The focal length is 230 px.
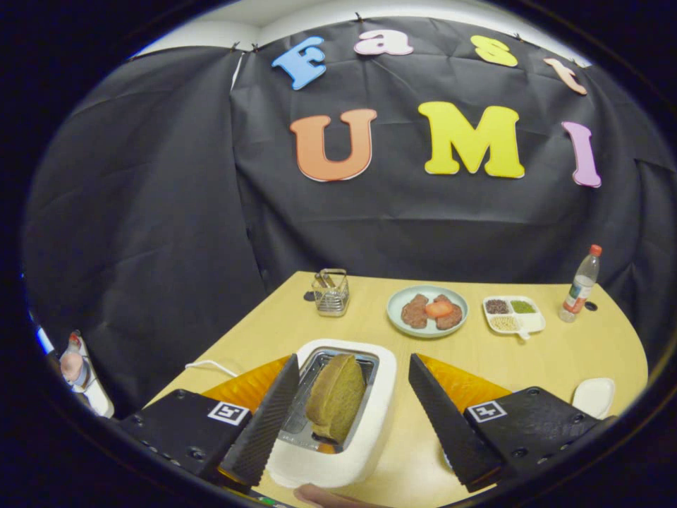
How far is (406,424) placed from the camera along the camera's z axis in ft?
0.79

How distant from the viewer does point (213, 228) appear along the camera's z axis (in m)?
0.77

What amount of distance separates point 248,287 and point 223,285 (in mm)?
133

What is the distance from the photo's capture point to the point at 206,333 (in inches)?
29.15

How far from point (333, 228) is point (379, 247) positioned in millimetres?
184

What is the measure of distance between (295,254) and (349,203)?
0.33 metres

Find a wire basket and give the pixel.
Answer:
[330,291]

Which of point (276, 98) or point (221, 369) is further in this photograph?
point (276, 98)

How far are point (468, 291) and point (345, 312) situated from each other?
1.212 feet

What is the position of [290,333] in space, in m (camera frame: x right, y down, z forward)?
(-0.121, 0.218, 0.512)

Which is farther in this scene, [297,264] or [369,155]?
[297,264]

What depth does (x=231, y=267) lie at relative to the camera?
0.86 metres

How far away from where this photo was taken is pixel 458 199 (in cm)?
66.0

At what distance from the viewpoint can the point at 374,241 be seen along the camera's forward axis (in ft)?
2.63

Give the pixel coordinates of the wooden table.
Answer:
[558,353]

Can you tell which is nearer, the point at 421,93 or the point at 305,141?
the point at 421,93

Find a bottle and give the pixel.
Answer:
[580, 285]

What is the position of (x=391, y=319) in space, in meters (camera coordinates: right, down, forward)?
(0.120, 0.176, 0.498)

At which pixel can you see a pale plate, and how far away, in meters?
[395,311], 0.540 meters

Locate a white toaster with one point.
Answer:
(364, 423)

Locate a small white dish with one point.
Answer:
(594, 395)

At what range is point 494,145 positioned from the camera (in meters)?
0.54

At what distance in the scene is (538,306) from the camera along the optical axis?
1.423 feet
